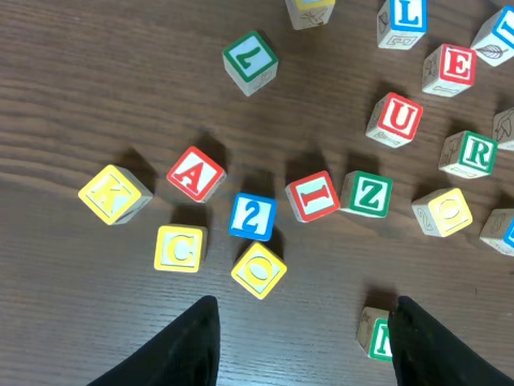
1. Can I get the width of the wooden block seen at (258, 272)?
Probably around 0.031m.
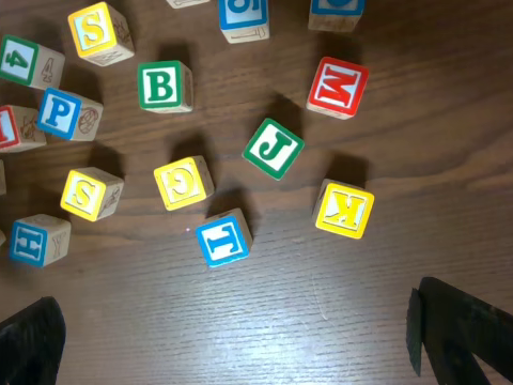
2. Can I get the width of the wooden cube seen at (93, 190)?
Probably around 0.040m.
